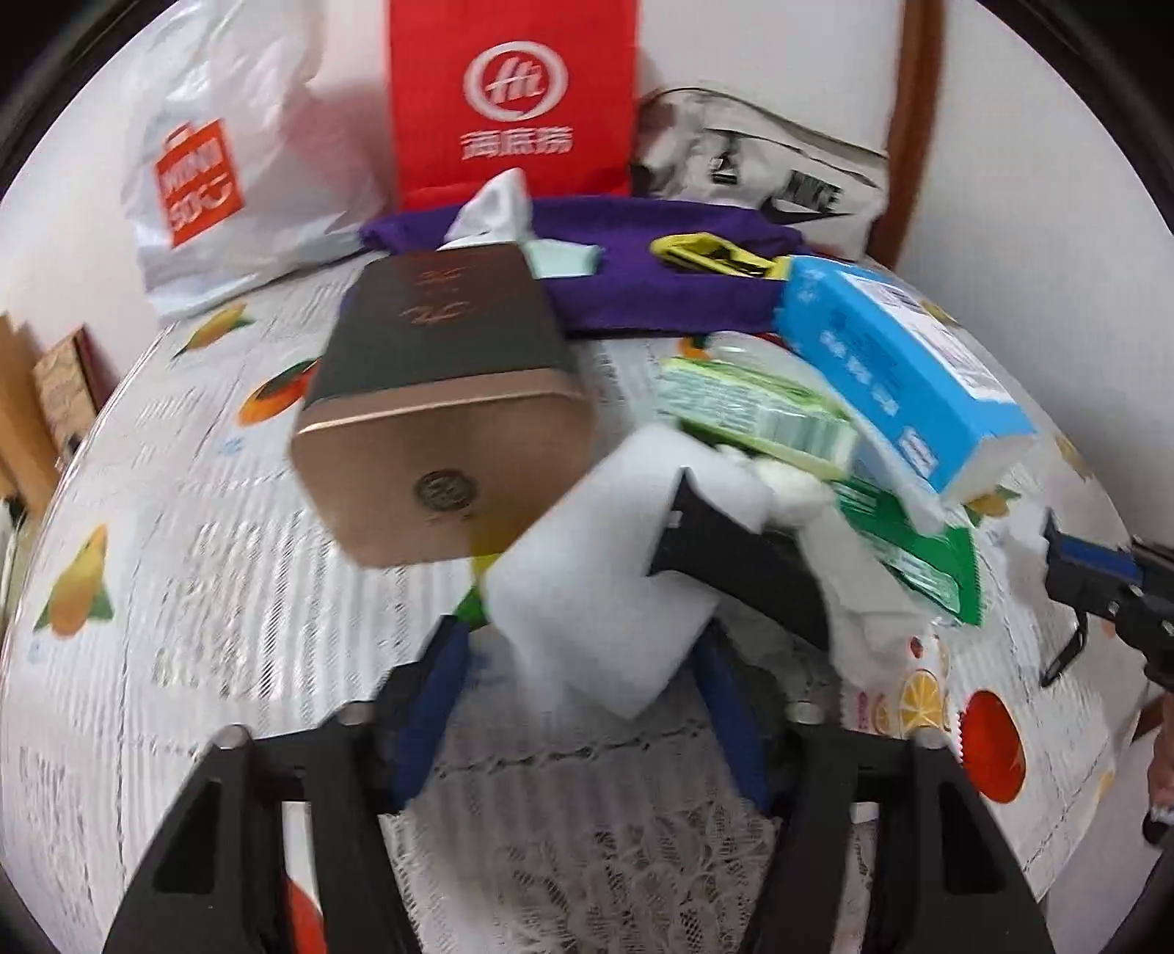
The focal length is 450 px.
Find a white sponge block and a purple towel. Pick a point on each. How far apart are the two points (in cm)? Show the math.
White sponge block: at (572, 597), depth ≈ 10.3 cm
Purple towel: at (637, 293), depth ≈ 21.5 cm
Gap across the image ≈ 13.7 cm
Depth gap = 21.5 - 10.3 = 11.2 cm
Distance = √(gap across the image² + depth gap²) = √(13.7² + 11.2²) = 17.7 cm
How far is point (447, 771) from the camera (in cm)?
10.2
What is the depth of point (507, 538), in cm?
14.4
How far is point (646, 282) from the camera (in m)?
0.213
